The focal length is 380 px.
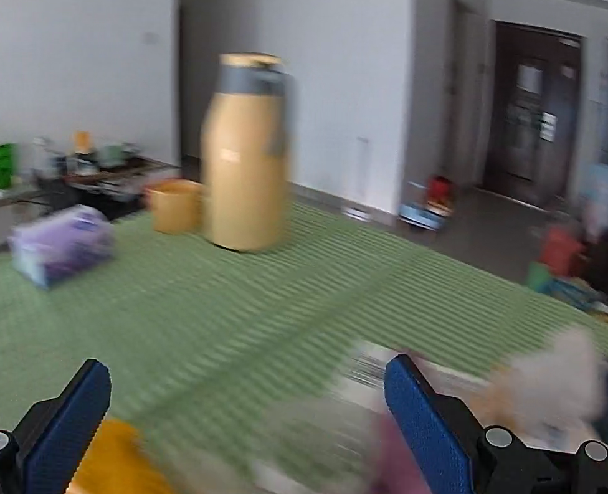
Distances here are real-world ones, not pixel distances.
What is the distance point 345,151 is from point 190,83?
2.23 meters

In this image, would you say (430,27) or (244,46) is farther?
(244,46)

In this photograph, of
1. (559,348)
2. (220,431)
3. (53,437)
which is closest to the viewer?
(53,437)

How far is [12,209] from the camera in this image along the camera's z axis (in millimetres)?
1968

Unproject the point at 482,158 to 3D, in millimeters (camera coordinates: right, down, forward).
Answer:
(2258, -1090, 4357)

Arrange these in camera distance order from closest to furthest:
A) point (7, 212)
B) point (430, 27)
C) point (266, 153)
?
point (266, 153) → point (7, 212) → point (430, 27)

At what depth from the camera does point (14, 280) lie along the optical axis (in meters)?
0.46

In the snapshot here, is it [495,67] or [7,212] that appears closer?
[7,212]

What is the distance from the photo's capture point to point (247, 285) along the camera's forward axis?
51.9 cm

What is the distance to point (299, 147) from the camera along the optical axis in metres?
3.39

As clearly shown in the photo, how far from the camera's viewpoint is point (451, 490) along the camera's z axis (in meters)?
0.07

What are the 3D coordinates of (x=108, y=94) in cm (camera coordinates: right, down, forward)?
(-132.1, -107.7, 226.0)

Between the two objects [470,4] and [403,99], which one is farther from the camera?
[470,4]

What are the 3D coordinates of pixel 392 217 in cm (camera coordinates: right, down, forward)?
(70.8, -23.6, 299.6)

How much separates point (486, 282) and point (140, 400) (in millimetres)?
531

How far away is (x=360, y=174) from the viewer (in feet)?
10.07

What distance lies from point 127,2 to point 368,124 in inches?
79.96

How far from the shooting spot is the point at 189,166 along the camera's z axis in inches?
162.16

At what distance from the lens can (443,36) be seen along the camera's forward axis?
2821 mm

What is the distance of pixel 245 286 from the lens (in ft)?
1.70

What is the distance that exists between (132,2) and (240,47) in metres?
1.48

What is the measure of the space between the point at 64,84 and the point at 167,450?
2.56 meters

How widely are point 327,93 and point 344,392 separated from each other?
310.0 centimetres
